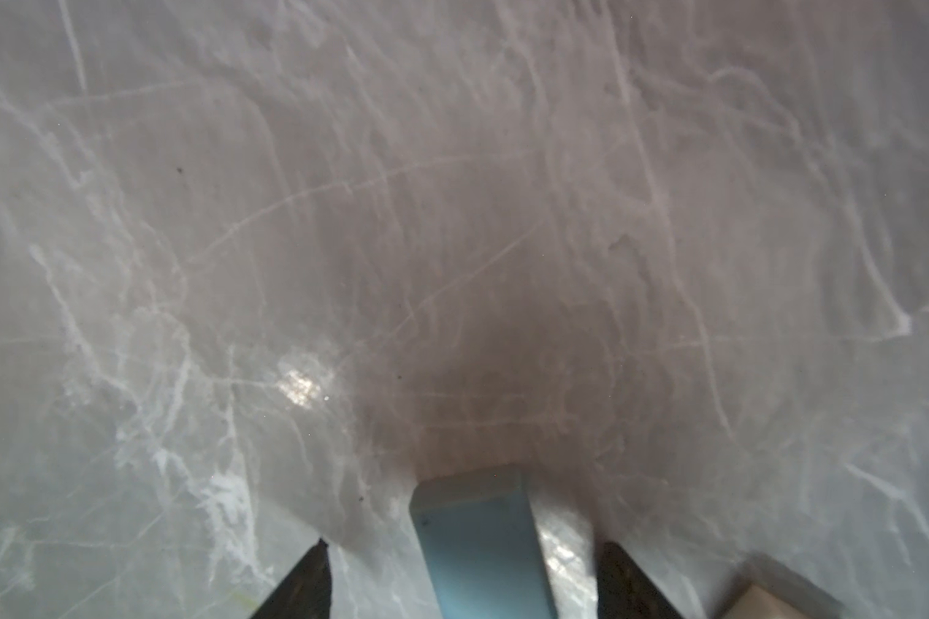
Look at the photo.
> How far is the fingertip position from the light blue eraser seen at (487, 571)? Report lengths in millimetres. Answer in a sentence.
The gap between the jaw tips and the light blue eraser seen at (487, 571) is about 8 millimetres.
